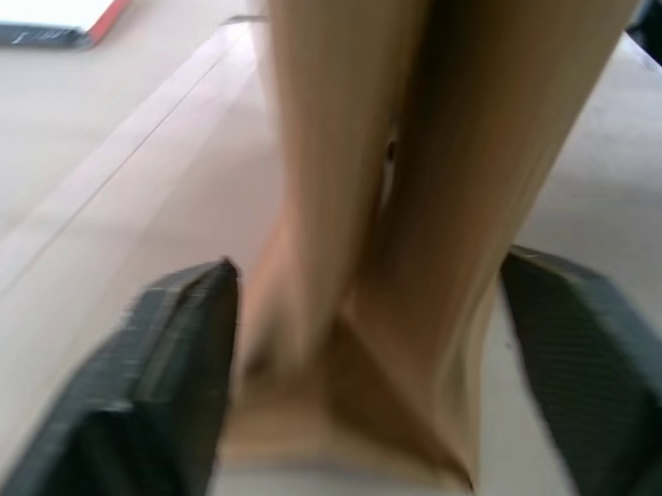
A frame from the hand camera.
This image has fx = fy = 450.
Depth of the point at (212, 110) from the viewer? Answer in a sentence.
The point at (212, 110) sits about 11.6 inches away.
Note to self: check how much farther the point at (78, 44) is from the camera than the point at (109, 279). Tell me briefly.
Close to 7.2 inches.
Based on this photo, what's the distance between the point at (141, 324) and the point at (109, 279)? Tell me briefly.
Around 5.1 inches.
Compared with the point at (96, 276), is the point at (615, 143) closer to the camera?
nope
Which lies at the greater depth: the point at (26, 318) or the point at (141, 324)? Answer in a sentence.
I'd go with the point at (26, 318).
